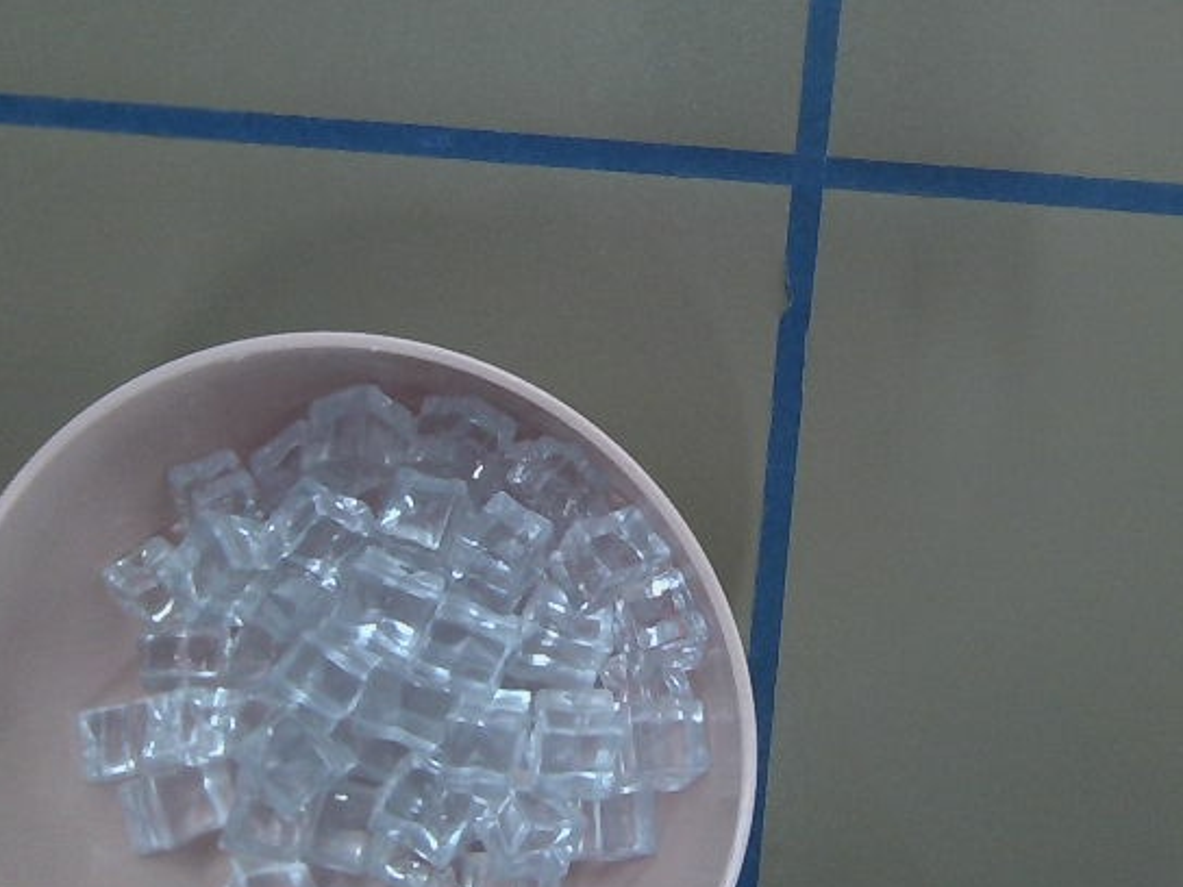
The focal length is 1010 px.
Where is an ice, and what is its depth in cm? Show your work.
Pixel: (172, 807)
Endpoints: (124, 819), (232, 792)
Size in pixels = √((232 - 124)² + (819 - 792)²) = 111 px
Real size ≈ 3.1 cm
Depth = focal length × real size / size in pixels = 1010 × 3.1 / 111 = 28.2 cm
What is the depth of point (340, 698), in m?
0.281
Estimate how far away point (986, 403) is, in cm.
32.9
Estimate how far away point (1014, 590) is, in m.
0.333
